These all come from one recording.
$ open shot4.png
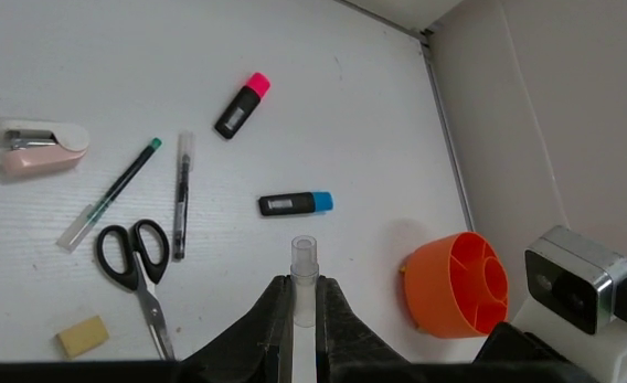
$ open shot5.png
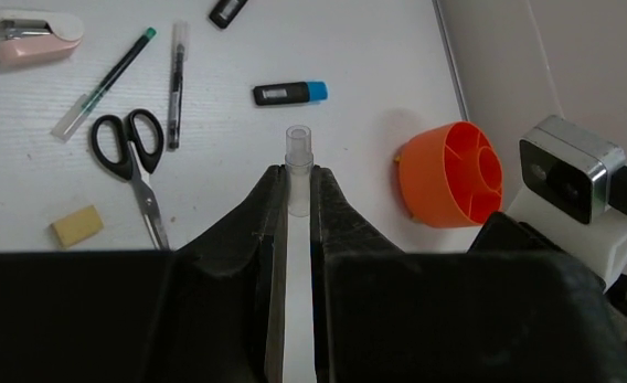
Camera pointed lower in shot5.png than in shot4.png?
yes

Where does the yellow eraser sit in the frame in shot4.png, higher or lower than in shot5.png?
lower

